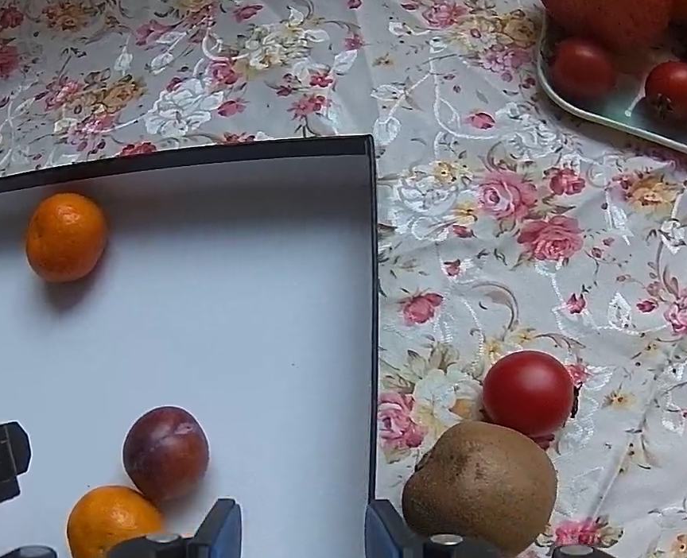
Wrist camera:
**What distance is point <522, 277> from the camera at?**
~9.9 inches

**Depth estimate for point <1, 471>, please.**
~4.6 inches

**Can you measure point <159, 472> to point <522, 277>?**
~6.8 inches

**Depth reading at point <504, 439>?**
~7.7 inches

